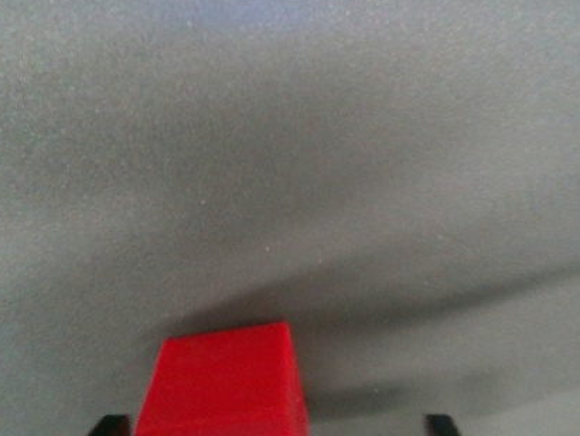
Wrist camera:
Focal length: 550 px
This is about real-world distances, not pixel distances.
Based on this photo, what's the distance between the spot at x=212, y=81 and the spot at x=555, y=65?
Answer: 3.1 inches
Based on this photo, what's the distance between the spot at x=123, y=235 and the spot at x=184, y=310?
Answer: 1.0 inches
Based on this photo, what's the distance between the spot at x=204, y=41 and the spot at x=560, y=374?
Answer: 5.4 inches
Give me the depth of the spot at x=204, y=41.
Answer: 4.9 inches
